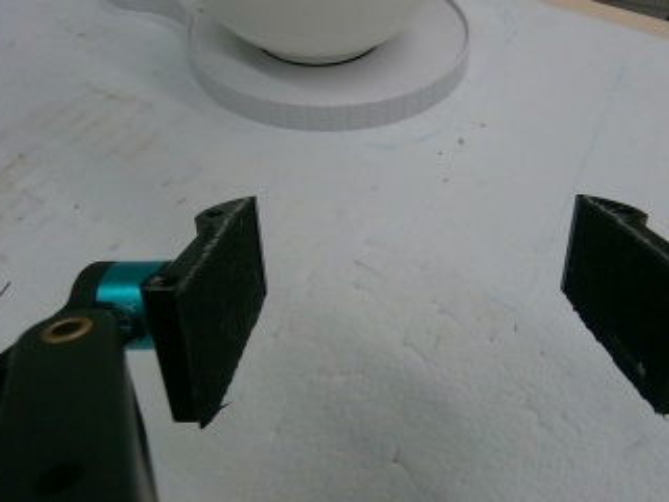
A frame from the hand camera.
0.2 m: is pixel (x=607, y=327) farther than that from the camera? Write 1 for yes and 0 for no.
0
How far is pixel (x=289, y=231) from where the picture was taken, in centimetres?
19.3
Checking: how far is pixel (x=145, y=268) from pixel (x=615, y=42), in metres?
0.326
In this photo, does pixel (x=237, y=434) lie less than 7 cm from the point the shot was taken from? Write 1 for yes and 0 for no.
0
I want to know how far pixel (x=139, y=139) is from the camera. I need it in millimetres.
232
